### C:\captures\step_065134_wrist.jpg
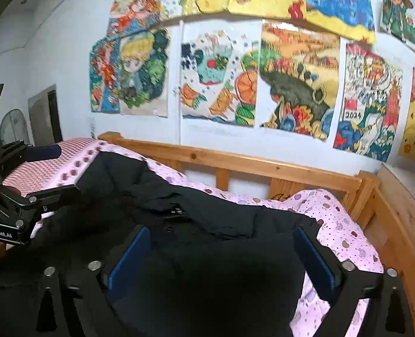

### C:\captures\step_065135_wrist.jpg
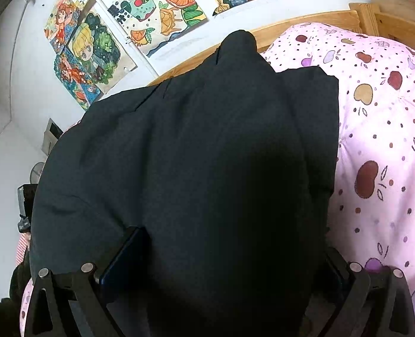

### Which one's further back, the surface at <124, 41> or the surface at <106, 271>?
The surface at <124, 41>

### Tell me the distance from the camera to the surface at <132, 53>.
20.9 in

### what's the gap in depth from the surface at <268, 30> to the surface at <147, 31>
4.7 in

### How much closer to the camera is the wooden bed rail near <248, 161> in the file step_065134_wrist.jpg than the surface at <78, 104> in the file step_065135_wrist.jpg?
9.4 in

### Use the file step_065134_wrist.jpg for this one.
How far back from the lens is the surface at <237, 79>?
20.6 in

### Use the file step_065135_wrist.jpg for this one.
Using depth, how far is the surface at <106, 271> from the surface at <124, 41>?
28.1 in

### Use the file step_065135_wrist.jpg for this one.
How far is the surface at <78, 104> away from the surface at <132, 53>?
20.4 in

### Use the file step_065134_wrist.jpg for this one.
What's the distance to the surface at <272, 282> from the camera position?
7.5 in

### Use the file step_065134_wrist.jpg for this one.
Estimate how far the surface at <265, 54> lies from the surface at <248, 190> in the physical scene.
18.4 in

